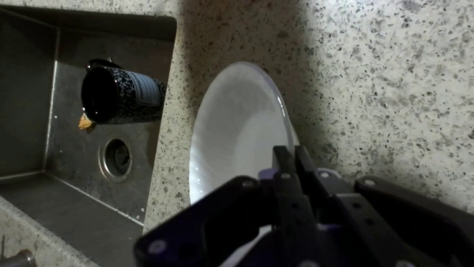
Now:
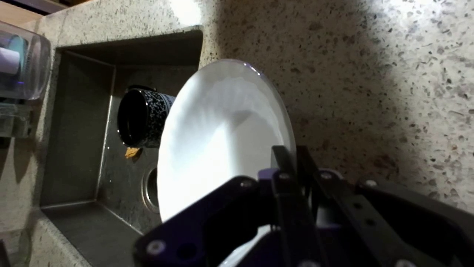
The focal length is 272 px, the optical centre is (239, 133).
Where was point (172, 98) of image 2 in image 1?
[139, 76]
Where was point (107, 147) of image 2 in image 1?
[54, 116]
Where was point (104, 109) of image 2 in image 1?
[48, 75]
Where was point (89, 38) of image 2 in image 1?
[35, 1]
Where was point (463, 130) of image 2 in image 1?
[381, 129]
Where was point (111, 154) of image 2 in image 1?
[60, 124]
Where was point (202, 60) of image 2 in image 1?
[176, 48]
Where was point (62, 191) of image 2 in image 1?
[5, 162]
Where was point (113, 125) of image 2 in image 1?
[59, 93]
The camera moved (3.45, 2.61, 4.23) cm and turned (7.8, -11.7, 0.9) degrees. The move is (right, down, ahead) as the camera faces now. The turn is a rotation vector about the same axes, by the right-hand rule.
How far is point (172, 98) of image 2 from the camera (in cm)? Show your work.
Same point in image 1: (139, 76)
Lens distortion: small
With the camera's turn undone = (139, 76) rotated by (-7.8, 11.7, -0.9) degrees = (199, 117)
Disparity in x = 199 − 172 = 27 px
Pixels from centre = 199 − 239 = -40 px
Depth = (focal length × move right − pixels from centre × move ahead) ÷ disparity = (272 × 3.45 − (-40) × 4.23) ÷ 27 = (938.4 − (-169.2)) ÷ 27 = 1107.6 ÷ 27 = 41.0 cm
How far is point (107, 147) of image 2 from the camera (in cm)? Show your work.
Same point in image 1: (54, 116)
Lens distortion: small
With the camera's turn undone = (54, 116) rotated by (-7.8, 11.7, -0.9) degrees = (126, 155)
Disparity in x = 126 − 107 = 19 px
Pixels from centre = 126 − 239 = -113 px
Depth = (focal length × move right − pixels from centre × move ahead) ÷ disparity = (272 × 3.45 − (-113) × 4.23) ÷ 19 = (938.4 − (-477.99)) ÷ 19 = 1416.39 ÷ 19 = 74.5 cm
